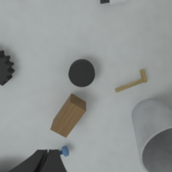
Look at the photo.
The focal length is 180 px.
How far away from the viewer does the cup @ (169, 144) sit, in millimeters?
275 mm.
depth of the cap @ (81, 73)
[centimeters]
27.0 cm.
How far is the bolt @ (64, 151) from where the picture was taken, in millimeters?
319 mm.
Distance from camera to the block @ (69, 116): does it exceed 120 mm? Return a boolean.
True
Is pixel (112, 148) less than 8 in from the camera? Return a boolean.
False
